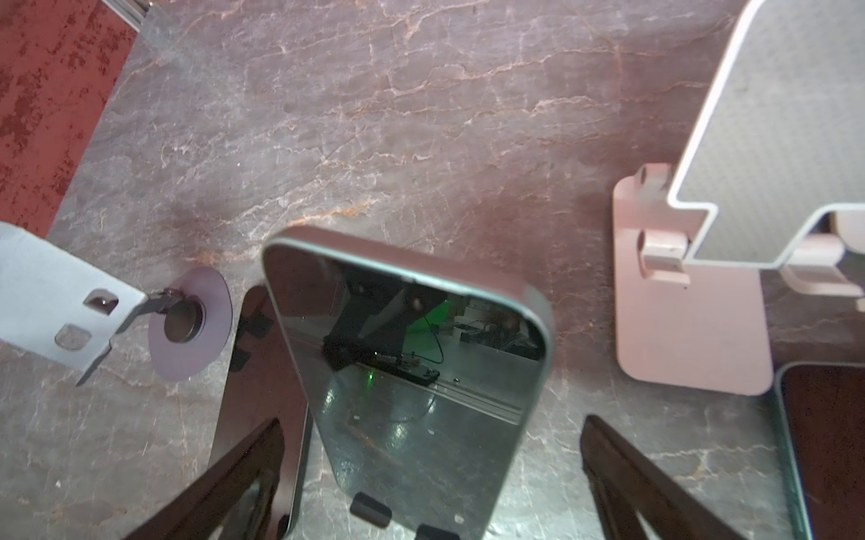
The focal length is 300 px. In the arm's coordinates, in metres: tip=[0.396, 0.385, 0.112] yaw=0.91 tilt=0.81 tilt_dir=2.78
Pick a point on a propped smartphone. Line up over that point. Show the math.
Propped smartphone: pixel (407, 374)
Going straight down, the gripper lands at: (423, 435)
Offset right in the image ~ 0.003 m
Offset up in the image ~ 0.017 m
Image right, in the arm's axes = (cos(yaw), sin(yaw)) = (cos(0.91), sin(0.91)) = (0.614, 0.790)
Image up, in the arm's axes = (-sin(yaw), cos(yaw)) = (-0.790, 0.614)
Move = offset right * image right + offset up * image up = 0.003 * (0.614, 0.790) + 0.017 * (-0.790, 0.614) = (-0.012, 0.013) m
New position = tip + move = (0.396, 0.385) + (-0.012, 0.013) = (0.384, 0.398) m
Length of the move = sqrt((-0.012)**2 + 0.013**2) = 0.018 m
Lined up before the move (within 0.02 m)? 0.018 < 0.02, so yes
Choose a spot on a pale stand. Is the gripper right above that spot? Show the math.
Pale stand: pixel (688, 326)
Going straight down, the gripper lands at: (423, 435)
Offset right in the image ~ 0.117 m
Offset up in the image ~ 0.037 m
Image right, in the arm's axes = (cos(yaw), sin(yaw)) = (cos(0.91), sin(0.91)) = (0.614, 0.790)
Image up, in the arm's axes = (-sin(yaw), cos(yaw)) = (-0.790, 0.614)
Move = offset right * image right + offset up * image up = 0.117 * (0.614, 0.790) + 0.037 * (-0.790, 0.614) = (0.043, 0.115) m
New position = tip + move = (0.396, 0.385) + (0.043, 0.115) = (0.439, 0.500) m
Length of the move = sqrt(0.043**2 + 0.115**2) = 0.123 m
Lined up (within 0.02 m)? 0.123 >= 0.02, so no
